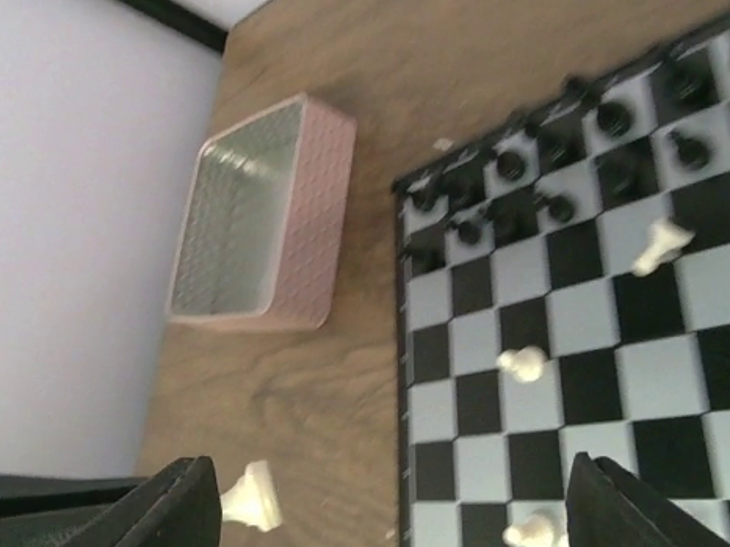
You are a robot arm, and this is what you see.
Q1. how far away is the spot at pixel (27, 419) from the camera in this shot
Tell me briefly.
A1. About 63.3cm.

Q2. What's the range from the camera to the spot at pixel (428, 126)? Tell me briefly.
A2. 42.3cm, roughly.

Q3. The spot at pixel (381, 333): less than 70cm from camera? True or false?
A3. true

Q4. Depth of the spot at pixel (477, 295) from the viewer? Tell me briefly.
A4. The camera is 33.2cm from the spot at pixel (477, 295).

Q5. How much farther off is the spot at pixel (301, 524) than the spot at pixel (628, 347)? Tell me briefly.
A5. Approximately 16.0cm.

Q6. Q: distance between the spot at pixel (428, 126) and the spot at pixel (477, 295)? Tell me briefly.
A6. Roughly 14.6cm.

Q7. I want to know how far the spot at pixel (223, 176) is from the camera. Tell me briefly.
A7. It's 59.8cm away.

